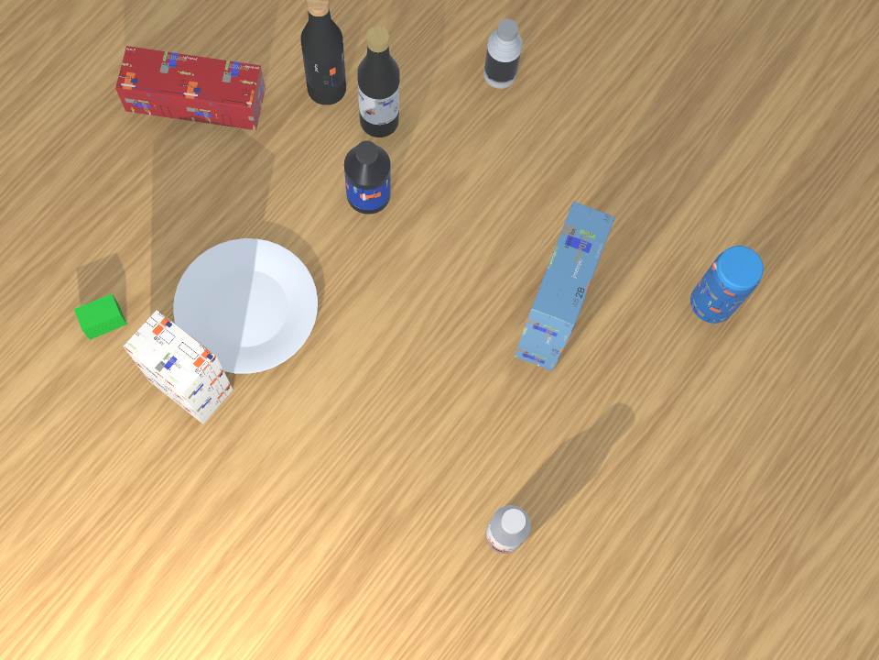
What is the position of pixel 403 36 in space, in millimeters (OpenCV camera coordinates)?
(-57, -462, 1789)

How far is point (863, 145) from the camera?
1762 mm

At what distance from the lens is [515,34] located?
5.422ft

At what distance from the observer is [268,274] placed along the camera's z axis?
1.650 meters

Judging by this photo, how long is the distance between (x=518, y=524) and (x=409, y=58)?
0.767 metres

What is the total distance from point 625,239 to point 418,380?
1.243ft

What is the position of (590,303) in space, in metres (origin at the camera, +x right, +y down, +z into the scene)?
(0.220, -0.038, 1.662)

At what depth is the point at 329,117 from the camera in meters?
1.739

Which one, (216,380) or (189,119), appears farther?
(189,119)

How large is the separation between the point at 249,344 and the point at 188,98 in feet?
1.225

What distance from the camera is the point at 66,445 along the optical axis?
1.565 metres

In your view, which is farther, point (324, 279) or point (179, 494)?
point (324, 279)

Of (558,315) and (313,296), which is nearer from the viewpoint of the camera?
(558,315)

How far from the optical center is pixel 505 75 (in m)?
1.731

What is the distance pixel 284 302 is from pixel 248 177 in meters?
0.209

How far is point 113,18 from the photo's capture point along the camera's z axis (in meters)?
1.777

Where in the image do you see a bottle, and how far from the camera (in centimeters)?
[367,178], 159.1 centimeters

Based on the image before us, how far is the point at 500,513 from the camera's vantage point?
57.52 inches
